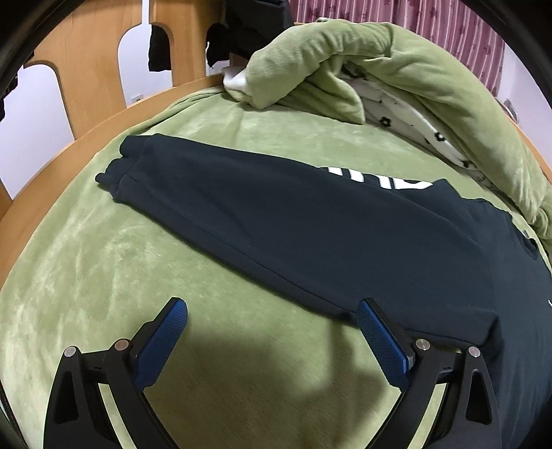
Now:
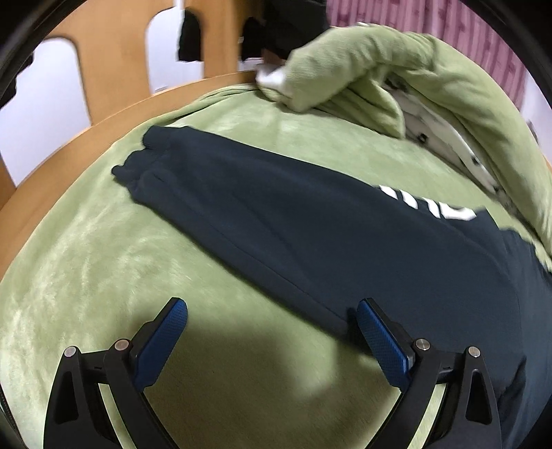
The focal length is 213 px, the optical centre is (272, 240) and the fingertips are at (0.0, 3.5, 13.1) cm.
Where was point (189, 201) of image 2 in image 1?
[158, 196]
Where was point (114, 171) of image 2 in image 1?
[97, 178]
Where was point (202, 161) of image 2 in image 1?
[170, 163]
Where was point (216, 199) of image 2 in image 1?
[180, 192]
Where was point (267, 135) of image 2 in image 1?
[228, 134]
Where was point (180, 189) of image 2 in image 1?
[154, 187]
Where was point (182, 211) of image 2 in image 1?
[153, 205]
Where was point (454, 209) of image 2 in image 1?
[409, 182]
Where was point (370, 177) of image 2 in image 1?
[322, 161]
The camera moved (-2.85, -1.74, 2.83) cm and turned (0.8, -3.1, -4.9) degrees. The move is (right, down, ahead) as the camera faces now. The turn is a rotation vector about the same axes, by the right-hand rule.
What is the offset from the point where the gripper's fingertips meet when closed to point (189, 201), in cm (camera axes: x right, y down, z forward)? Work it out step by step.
Match in image 1: (158, 196)
Lens distortion: too large to triangulate
Depth by eye ≈ 15.9 cm
Right of the camera ≈ -6.7 cm
Down from the camera ≈ -3.1 cm
Offset = (right, down, depth) - fingertips = (-6.7, -3.1, 15.9) - (0.0, 3.5, 13.1) = (-6.7, -6.6, 2.8) cm
If I closed now, would that point be between the fingertips? no
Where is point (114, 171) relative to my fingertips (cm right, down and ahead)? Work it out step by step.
Match in image 1: (97, 178)
Lens distortion: too large to triangulate
Depth by eye ≈ 18.0 cm
Right of the camera ≈ -17.7 cm
Down from the camera ≈ -7.7 cm
Offset = (right, down, depth) - fingertips = (-17.7, -7.7, 18.0) - (0.0, 3.5, 13.1) = (-17.7, -11.2, 4.9) cm
If I closed now, would that point be between the fingertips? no
